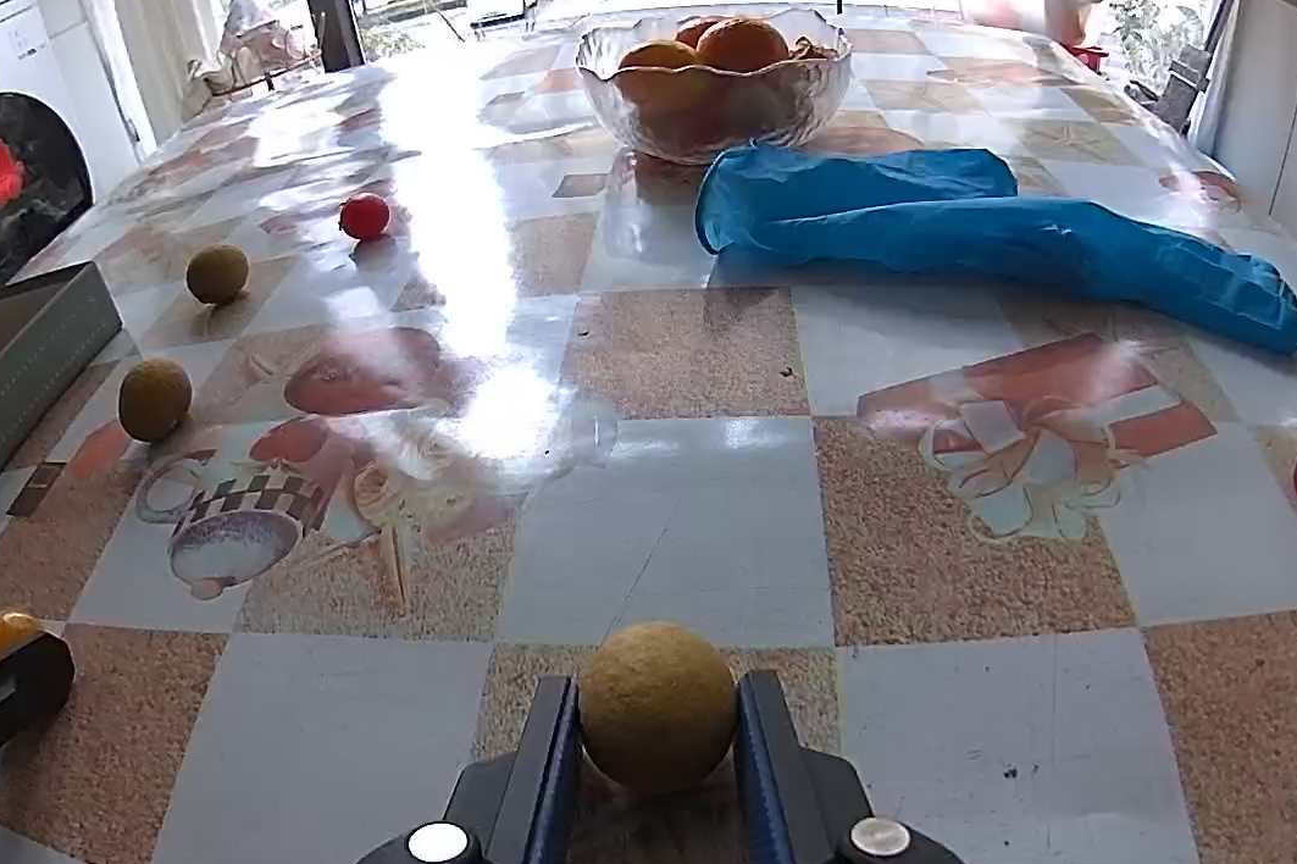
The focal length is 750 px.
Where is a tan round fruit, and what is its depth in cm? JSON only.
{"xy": [654, 693], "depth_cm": 10.8}
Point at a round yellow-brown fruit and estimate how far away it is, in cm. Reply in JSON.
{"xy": [220, 270], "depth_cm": 25.9}
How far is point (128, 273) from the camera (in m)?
0.321
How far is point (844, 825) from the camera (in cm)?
7.9
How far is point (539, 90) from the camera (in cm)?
41.6
